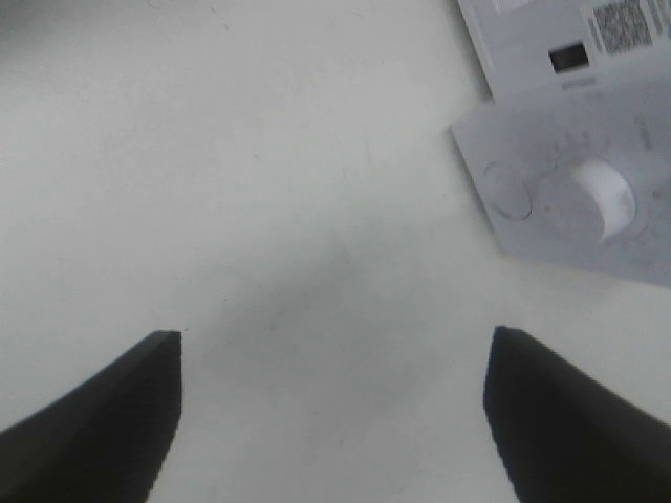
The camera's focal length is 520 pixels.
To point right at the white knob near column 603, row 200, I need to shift 11.1 centimetres right and 0.7 centimetres up.
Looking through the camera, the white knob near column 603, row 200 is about 21.5 centimetres away.
